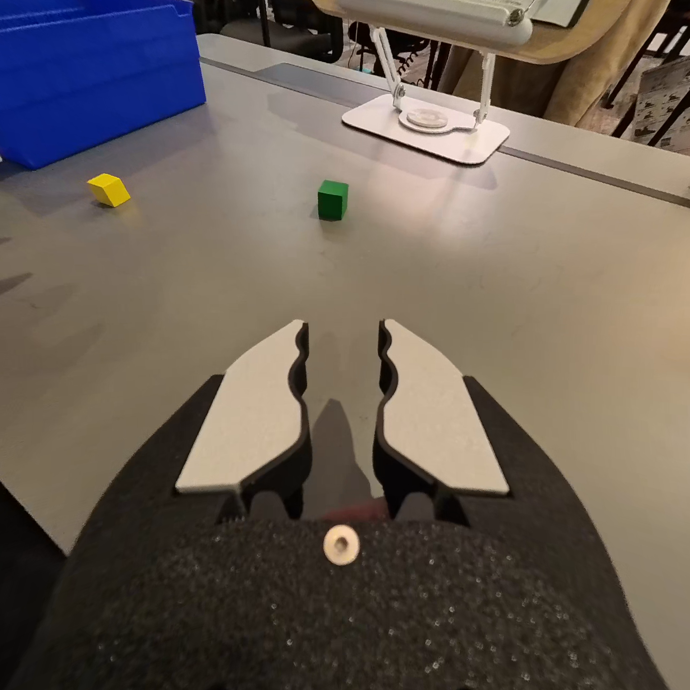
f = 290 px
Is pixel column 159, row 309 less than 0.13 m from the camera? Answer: no
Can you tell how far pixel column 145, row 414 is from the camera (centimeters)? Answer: ~17.4 cm
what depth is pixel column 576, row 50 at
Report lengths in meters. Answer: ~0.261 m
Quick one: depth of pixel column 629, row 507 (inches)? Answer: ~6.3 in
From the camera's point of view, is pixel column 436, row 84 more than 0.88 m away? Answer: yes
